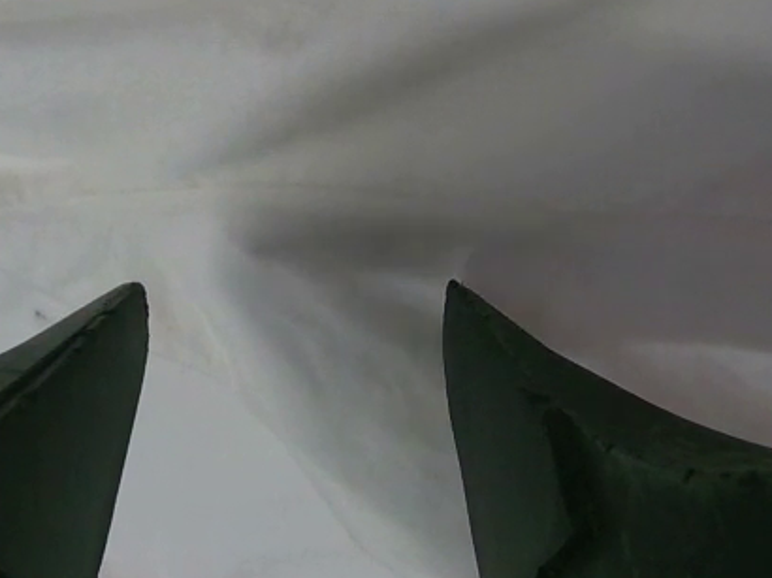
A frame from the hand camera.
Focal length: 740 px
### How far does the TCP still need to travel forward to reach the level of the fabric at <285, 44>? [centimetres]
4.3 centimetres.

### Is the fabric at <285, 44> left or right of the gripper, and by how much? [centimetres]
0.2 centimetres to the left, approximately.

